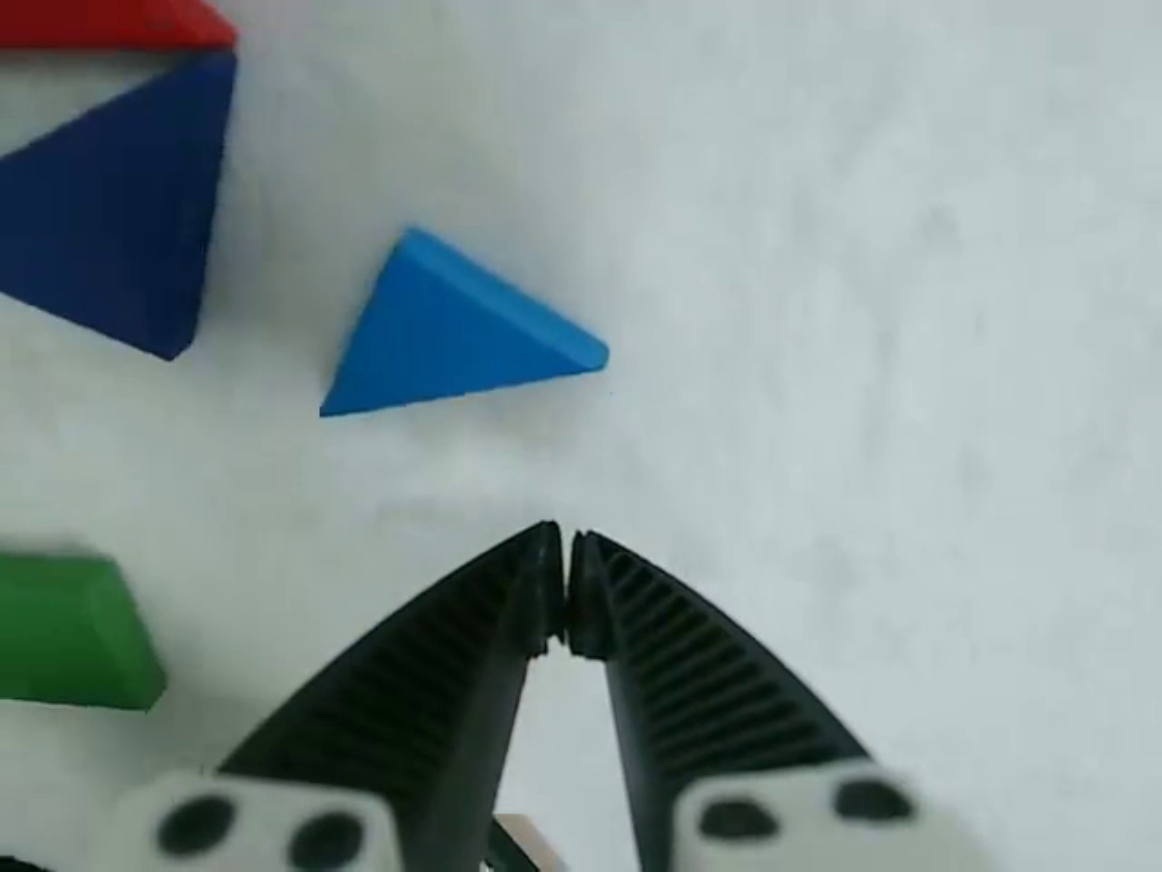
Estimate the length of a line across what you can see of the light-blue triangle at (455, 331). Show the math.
Physical size ≈ 2.4 cm
Opposite edges: (439, 239), (466, 393)
Apparent size = √((466 − 439)² + (393 − 239)²) = 156 px
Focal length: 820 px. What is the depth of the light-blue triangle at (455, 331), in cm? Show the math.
Depth = focal length × physical size ÷ apparent size = 820 × 2.4 ÷ 156 = 12.6 cm
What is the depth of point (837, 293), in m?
0.119
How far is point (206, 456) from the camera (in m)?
0.149
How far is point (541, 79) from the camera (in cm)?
10.9
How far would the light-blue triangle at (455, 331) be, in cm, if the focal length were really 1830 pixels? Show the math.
Depth = focal length × physical size ÷ apparent size = 1830 × 2.4 ÷ 156 = 28.2 cm
